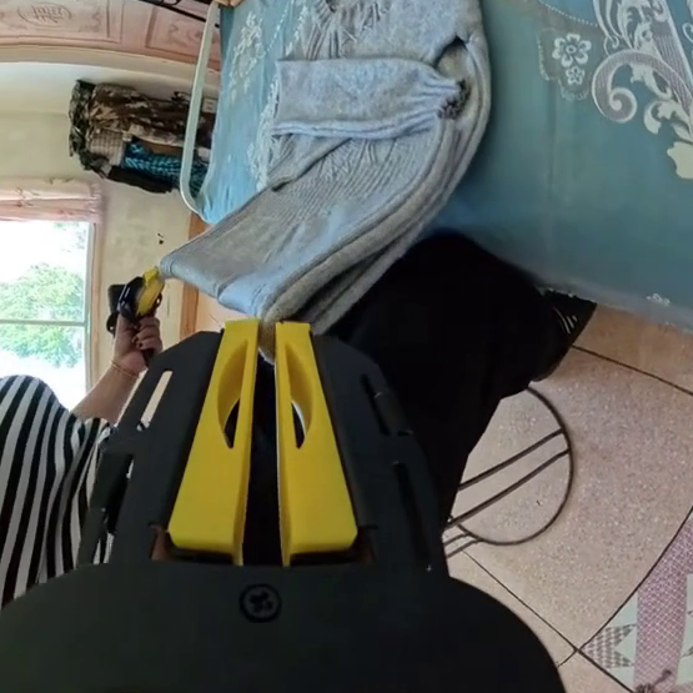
The picture puts the surface at (363,456) at a depth of 78 millimetres.
Straight-line distance, the surface at (526,563) to the surface at (181,217): 3370 millimetres.
For the surface at (181,217) versus the surface at (481,241), closer to the camera is the surface at (481,241).
In this image, the depth of the surface at (512,129) is roughly 278 millimetres.
A straight line from the surface at (9,289) to the surface at (512,129) would be 3868 millimetres long.
Of the two, the surface at (535,453) and the surface at (9,289), the farther is the surface at (9,289).
